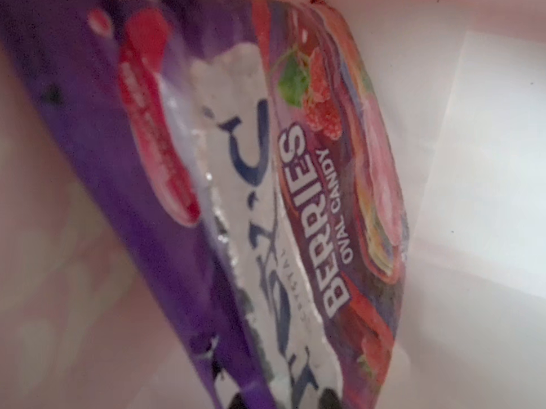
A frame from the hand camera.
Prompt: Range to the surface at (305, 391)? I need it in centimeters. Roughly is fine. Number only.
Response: 8

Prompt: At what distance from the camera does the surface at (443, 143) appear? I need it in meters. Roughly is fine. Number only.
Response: 0.18

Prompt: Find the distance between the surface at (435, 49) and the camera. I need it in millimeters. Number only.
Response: 159

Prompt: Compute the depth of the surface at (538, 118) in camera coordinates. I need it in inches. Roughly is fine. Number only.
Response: 6

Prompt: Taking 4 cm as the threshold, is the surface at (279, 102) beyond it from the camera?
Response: yes

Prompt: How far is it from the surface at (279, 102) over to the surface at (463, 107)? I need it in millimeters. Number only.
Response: 116

